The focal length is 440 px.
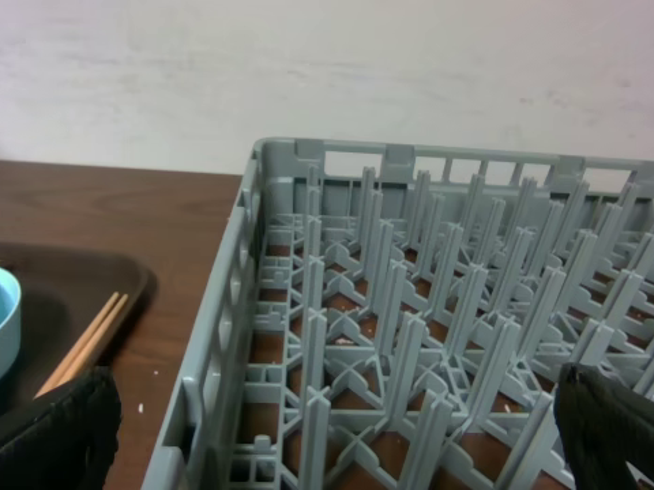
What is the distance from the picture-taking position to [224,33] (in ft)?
1.697

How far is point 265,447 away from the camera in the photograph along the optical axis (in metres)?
0.246

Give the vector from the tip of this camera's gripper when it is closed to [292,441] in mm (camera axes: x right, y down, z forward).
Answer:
(-20, 79, 158)

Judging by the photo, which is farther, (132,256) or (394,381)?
(132,256)

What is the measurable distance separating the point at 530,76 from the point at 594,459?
56.2 cm

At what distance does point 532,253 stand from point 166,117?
0.465 meters

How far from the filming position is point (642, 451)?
65 millimetres

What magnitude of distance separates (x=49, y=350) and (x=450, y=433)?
28.0cm

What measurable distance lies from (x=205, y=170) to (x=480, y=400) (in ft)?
1.537

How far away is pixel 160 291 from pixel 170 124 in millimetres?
282

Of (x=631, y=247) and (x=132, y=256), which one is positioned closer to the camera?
(x=132, y=256)

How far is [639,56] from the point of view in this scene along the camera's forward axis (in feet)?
1.723

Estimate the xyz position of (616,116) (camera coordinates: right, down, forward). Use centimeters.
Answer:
(37.2, -16.5, 56.2)

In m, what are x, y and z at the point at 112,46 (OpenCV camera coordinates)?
(-0.258, -0.238, 0.526)

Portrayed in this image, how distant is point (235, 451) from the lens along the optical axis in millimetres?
243

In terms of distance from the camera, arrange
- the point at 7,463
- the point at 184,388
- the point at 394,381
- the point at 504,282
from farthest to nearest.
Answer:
the point at 504,282 → the point at 394,381 → the point at 184,388 → the point at 7,463

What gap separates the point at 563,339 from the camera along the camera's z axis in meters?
0.352

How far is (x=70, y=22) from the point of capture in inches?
20.19

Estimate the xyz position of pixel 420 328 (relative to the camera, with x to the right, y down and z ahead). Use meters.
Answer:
(0.053, 0.047, 0.249)

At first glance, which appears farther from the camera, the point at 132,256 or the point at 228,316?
the point at 132,256

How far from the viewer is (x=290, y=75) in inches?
21.28

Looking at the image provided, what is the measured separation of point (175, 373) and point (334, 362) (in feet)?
0.364

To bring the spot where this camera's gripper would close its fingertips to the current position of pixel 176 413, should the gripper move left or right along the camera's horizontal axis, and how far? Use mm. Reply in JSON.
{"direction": "left", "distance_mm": 57}

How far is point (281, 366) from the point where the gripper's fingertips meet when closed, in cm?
20.7

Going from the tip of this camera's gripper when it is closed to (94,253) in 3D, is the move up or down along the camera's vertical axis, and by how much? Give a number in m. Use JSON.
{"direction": "up", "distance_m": 0.026}

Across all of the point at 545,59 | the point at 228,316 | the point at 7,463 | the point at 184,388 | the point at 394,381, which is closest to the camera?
the point at 7,463

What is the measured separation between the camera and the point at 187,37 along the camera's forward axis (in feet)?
1.704
